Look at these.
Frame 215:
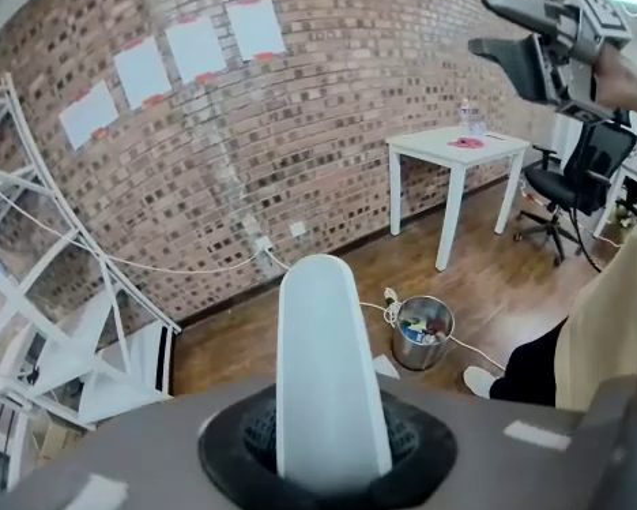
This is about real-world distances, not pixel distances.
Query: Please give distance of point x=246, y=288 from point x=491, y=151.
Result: 171.1 centimeters.
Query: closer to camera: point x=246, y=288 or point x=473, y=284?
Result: Point x=473, y=284.
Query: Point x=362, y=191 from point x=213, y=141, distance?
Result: 95.7 centimeters.
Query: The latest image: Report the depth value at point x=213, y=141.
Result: 88.0 centimeters.
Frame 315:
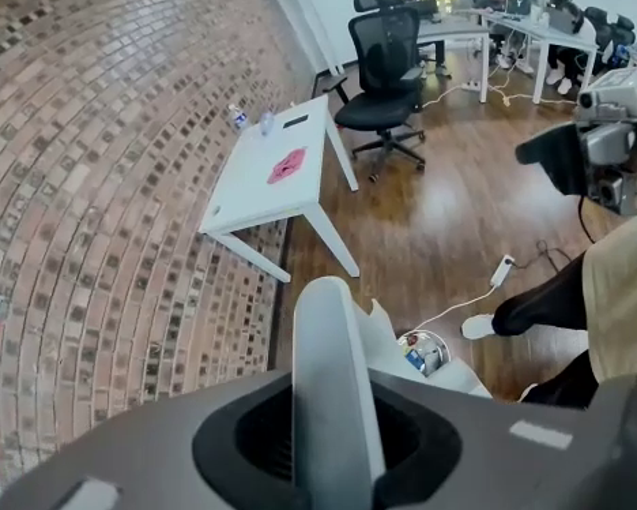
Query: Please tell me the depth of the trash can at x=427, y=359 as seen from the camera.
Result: 87.7 centimeters.
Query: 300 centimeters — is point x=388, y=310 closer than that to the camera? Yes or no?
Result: Yes.
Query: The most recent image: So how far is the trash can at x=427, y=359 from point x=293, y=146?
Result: 118.8 centimeters.
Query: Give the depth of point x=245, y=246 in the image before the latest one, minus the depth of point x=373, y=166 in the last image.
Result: -28.9 centimeters.
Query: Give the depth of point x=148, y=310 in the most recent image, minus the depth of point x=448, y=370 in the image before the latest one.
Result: -18.6 centimeters.
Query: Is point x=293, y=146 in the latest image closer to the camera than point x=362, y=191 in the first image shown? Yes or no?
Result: Yes.
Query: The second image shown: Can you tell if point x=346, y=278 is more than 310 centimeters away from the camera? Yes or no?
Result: No.
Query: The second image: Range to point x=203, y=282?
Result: 86.3 centimeters.
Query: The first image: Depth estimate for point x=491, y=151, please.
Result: 82.3 centimeters.
